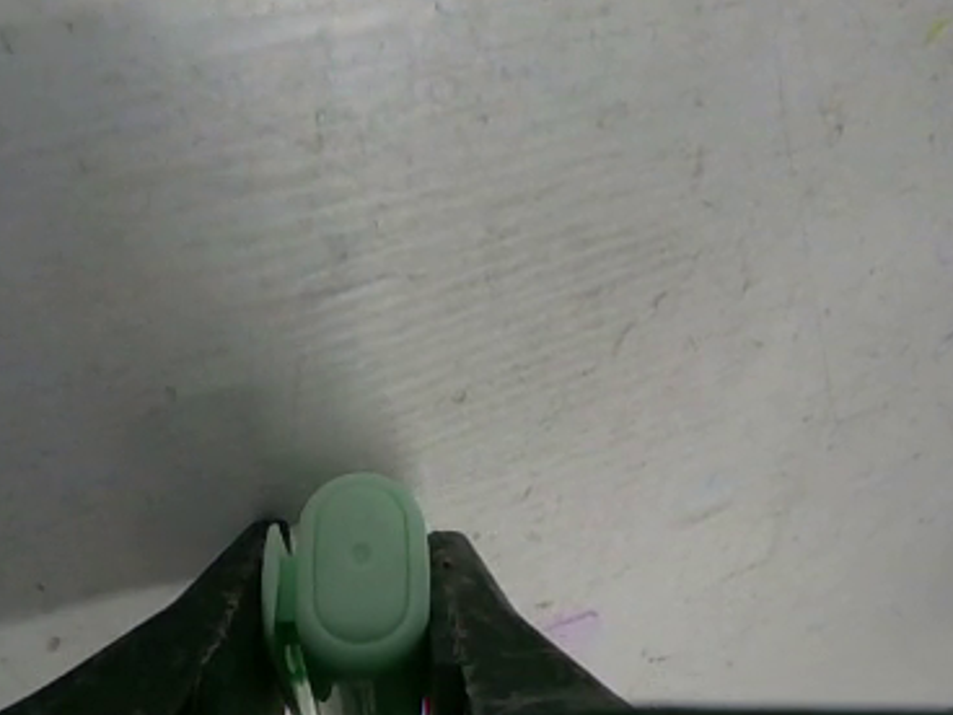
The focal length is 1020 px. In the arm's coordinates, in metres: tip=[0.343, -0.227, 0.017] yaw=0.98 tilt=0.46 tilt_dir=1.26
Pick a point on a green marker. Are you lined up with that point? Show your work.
Green marker: at (348, 594)
Going straight down, the gripper lands at: (339, 519)
Offset right in the image ≈ -0.009 m
Offset up in the image ≈ 0.016 m, after correcting for the viewing angle (in raw pixels, the point is below the landing spot)
Image right, in the arm's axes = (cos(yaw), sin(yaw)) = (cos(0.98), sin(0.98)) = (0.557, 0.830)
Image up, in the arm's axes = (-sin(yaw), cos(yaw)) = (-0.830, 0.557)
Move = offset right × image right + offset up × image up = -0.009 × (0.557, 0.830) + 0.016 × (-0.830, 0.557) = (-0.018, 0.001) m
Target = tip + move = (0.343, -0.227) + (-0.018, 0.001) = (0.325, -0.226) m
Distance to move = √((-0.018)² + 0.001²) = 0.018 m
Lined up (within 0.02 m)? 0.018 < 0.02, so yes
